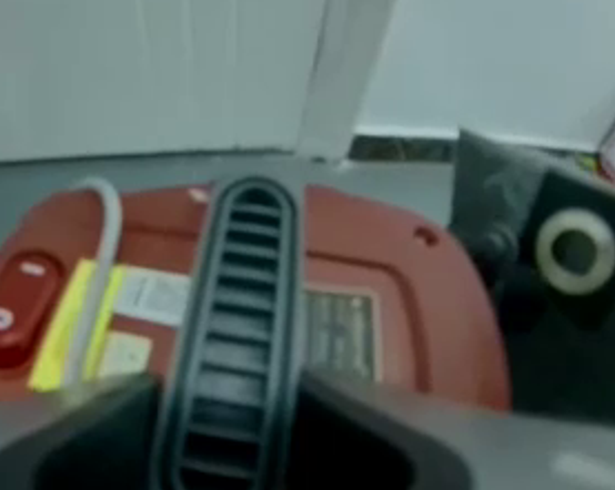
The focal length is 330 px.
**Give me the depth of point (309,318). (in centimetres)**
14.3 cm

**What is the depth value of point (391,194) in centimetres?**
79.7 cm

**How far off is point (396,313) from whoever took this picture in centimetres?**
14.2 cm

**Measure point (52,182) to point (389,278), straight line. (in centimetres)**
77.6 cm

**Point (54,65) — depth in centimetres?**
44.2 cm

**Say how far point (309,318) is from point (276,253). (in centimetres)**
4.6 cm

**Distance of point (52,182) from the lens in centimetres?**
60.6 cm

